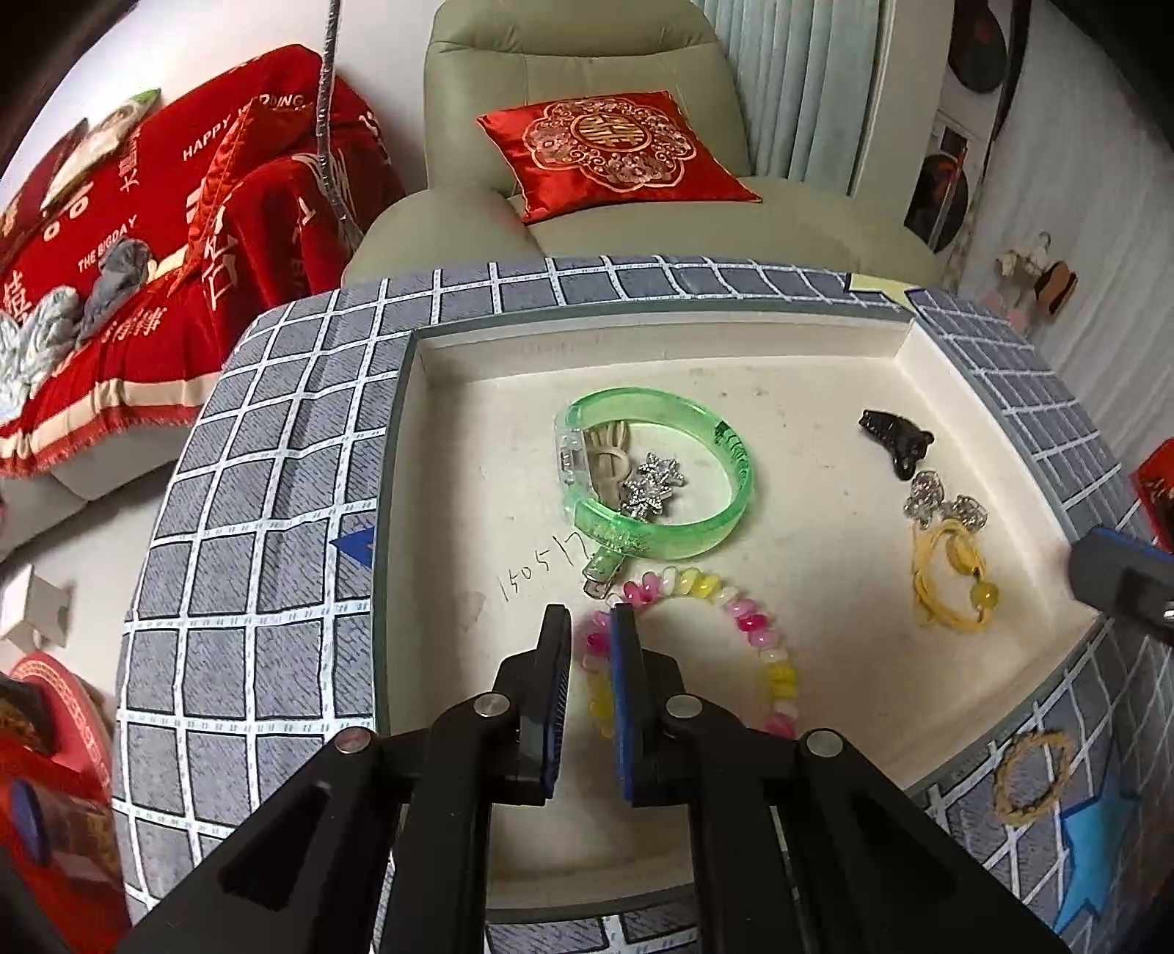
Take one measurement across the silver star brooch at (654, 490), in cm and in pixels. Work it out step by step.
Physical size ≈ 1.7 cm
Edge pixels: (631, 474), (668, 501)
Apparent size = √((668 − 631)² + (501 − 474)²) = 46 px
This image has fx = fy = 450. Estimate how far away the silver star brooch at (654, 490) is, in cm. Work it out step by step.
Distance from the camera = focal length × physical size ÷ apparent size = 450 × 1.7 ÷ 46 = 16.6 cm
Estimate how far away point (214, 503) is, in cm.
16.2
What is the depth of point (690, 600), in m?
0.14
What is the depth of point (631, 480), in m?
0.17
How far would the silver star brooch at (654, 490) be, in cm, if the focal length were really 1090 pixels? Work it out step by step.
Distance from the camera = focal length × physical size ÷ apparent size = 1090 × 1.7 ÷ 46 = 40.3 cm
